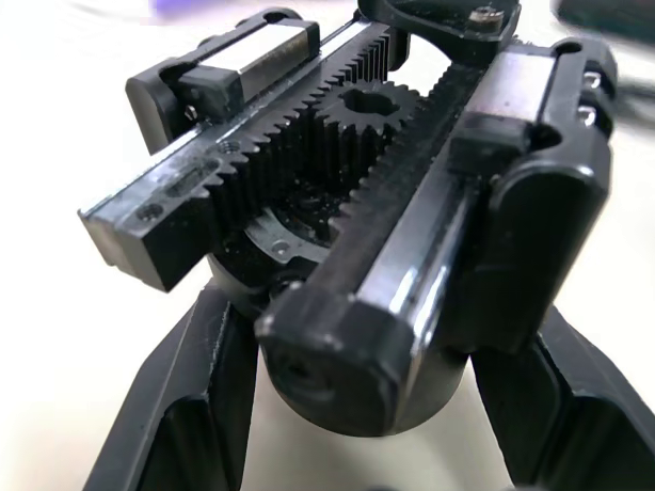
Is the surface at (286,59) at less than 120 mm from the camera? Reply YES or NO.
YES

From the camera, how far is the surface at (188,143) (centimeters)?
6.1 cm

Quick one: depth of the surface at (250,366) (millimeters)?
76 mm

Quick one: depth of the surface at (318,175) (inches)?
2.8 in

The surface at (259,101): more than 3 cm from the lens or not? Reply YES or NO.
YES

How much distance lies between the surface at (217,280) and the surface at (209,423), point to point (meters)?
0.022 m

